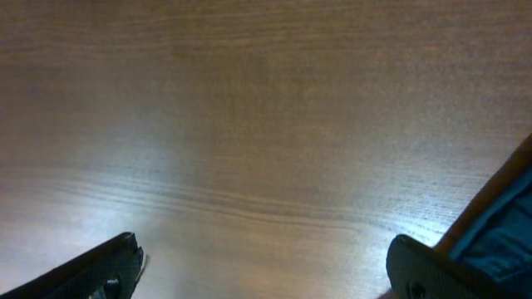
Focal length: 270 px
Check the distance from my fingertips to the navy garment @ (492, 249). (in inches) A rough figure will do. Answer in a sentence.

The navy garment is 9 inches away.

